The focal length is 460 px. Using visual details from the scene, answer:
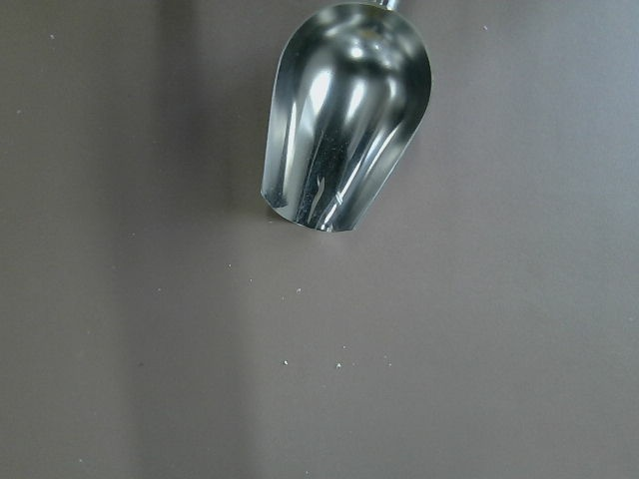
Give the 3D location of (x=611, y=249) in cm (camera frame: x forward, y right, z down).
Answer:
(33.7, 21.3, 0.9)

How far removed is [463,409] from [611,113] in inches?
9.46

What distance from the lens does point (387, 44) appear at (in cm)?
28.3

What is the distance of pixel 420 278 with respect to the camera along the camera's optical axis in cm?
33.7

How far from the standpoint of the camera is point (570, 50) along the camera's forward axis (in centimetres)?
32.3

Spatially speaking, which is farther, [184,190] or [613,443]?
[613,443]

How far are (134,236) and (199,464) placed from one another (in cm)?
17.8

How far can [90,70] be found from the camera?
319mm

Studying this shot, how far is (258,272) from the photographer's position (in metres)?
0.335

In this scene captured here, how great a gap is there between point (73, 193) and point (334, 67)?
0.665 ft

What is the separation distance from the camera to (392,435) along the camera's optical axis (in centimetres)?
34.8

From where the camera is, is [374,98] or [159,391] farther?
[159,391]

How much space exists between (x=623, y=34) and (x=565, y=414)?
0.917ft

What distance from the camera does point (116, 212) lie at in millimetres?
329

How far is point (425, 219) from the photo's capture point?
333mm

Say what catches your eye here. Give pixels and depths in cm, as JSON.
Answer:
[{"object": "metal scoop", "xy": [343, 116], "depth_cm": 30.0}]

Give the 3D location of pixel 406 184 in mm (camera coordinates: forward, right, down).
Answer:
(330, 62, -39)

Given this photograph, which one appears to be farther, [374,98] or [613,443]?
[613,443]
